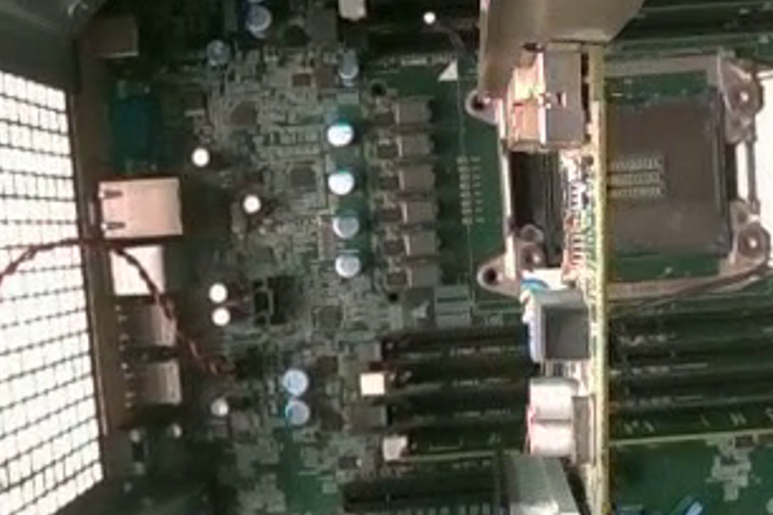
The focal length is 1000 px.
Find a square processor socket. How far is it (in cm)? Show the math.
Location: (665, 142)
Edge pixels: (663, 99), (671, 252)
Apparent size = sqrt((671 - 663)^2 + (252 - 99)^2) = 153 px
Actual size ≈ 4.9 cm
Depth = focal length * actual size / apparent size = 1000 * 4.9 / 153 = 32.0 cm
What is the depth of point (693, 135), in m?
0.32
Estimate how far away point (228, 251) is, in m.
0.32
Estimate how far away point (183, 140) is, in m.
0.32
